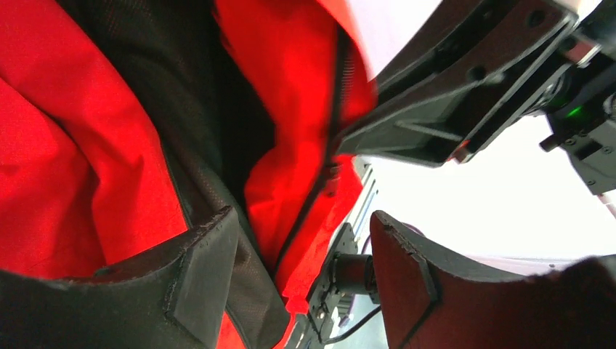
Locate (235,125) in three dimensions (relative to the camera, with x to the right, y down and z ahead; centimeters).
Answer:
(-6.8, -4.8, 29.7)

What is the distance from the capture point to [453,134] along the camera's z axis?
0.184 metres

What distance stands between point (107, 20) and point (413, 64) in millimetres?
194

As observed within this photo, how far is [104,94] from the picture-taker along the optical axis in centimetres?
17.6

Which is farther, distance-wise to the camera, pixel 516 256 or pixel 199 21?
pixel 516 256

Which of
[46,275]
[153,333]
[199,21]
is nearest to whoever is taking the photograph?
[153,333]

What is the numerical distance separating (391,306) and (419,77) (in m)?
0.127

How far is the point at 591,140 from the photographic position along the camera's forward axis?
218 mm

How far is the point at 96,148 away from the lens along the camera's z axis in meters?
0.170

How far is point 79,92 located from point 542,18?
0.230 meters

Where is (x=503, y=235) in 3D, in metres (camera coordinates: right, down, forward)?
(0.444, 0.134, 0.705)

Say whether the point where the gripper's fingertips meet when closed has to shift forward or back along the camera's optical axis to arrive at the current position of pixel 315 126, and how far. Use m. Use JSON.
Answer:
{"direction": "forward", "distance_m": 0.030}

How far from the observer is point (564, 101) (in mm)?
228

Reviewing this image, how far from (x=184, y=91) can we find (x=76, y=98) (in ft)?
0.266

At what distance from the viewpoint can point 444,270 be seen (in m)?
0.072

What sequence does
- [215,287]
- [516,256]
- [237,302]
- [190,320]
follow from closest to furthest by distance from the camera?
[190,320] → [215,287] → [237,302] → [516,256]

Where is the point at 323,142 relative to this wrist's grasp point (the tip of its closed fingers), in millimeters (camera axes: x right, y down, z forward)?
(12, -38, 37)

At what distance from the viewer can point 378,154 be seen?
18.4 cm

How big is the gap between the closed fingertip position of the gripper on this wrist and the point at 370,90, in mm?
76

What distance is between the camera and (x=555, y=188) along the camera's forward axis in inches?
24.24

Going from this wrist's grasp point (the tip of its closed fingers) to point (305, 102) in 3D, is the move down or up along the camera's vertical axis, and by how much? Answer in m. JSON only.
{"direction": "up", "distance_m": 0.058}

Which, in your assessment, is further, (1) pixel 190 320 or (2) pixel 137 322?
(1) pixel 190 320

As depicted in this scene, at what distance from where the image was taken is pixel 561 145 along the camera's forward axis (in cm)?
23.1

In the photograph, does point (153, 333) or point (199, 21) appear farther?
point (199, 21)

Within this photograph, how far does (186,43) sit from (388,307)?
0.741 ft

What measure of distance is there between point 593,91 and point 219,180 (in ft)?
0.944

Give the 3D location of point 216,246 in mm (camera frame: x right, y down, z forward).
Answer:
(-33, 26, 115)
